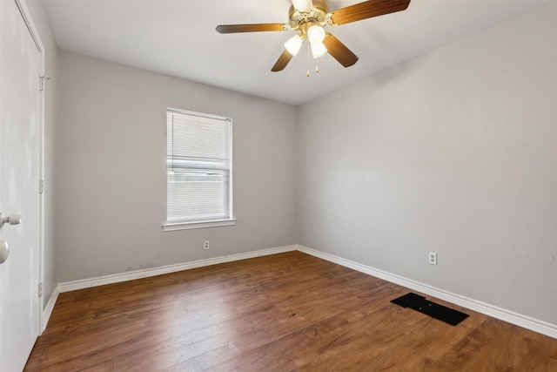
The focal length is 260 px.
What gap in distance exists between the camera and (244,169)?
3980 mm

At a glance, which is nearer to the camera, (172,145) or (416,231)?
(416,231)

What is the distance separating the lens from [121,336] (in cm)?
194

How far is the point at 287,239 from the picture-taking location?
445cm

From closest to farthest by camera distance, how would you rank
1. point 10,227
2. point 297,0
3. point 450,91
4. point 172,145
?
point 10,227, point 297,0, point 450,91, point 172,145

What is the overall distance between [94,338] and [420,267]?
3.01 meters

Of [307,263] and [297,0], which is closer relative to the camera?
[297,0]

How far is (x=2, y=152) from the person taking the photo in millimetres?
1219

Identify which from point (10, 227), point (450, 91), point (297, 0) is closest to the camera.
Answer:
point (10, 227)

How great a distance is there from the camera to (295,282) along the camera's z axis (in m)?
3.02

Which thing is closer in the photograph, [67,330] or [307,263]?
[67,330]

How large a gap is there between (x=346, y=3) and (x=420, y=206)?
6.75 feet

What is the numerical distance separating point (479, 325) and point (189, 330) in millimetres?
2316

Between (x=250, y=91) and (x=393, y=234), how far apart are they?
2775 millimetres

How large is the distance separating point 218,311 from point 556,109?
313 centimetres

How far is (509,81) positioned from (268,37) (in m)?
2.12

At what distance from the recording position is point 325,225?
13.0 feet

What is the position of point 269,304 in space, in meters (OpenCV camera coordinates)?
(-0.09, 1.12, 2.47)

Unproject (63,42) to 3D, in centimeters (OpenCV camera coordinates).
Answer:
(-211, -140, 257)

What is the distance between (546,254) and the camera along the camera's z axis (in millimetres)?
2023

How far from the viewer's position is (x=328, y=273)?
3346 millimetres

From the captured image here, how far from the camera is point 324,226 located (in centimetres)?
400

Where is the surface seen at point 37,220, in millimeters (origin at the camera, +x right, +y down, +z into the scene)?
(-1711, 248, 1865)
